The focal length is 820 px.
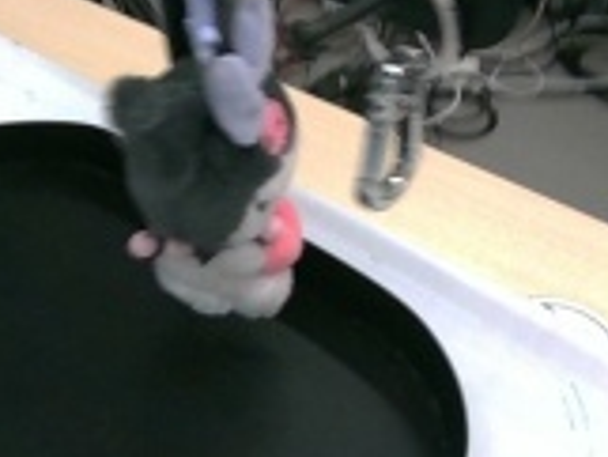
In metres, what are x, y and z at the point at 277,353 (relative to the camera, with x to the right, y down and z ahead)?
(-0.012, 0.051, 0.342)

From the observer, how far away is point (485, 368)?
1.126 feet

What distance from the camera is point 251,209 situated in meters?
0.272

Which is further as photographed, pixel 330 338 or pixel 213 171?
pixel 330 338

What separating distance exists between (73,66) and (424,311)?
28.9 centimetres

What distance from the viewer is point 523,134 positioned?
149.4cm

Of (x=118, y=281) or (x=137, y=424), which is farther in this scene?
(x=118, y=281)

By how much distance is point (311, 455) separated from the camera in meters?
0.311

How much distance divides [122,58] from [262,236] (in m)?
0.280

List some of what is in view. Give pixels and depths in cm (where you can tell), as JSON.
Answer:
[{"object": "plush toy", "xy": [213, 190], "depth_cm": 25.0}, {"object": "silver carabiner", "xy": [387, 152]}]

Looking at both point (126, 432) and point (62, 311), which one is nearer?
point (126, 432)

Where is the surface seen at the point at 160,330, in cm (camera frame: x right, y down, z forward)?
(-6.2, 4.4, 34.9)

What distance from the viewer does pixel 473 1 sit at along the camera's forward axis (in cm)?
18.7

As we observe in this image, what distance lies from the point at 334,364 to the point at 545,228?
149mm

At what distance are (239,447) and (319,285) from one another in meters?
0.079

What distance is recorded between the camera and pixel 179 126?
23.4 cm

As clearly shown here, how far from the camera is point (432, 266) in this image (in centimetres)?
38.2

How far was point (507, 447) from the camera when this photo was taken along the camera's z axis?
31.8cm
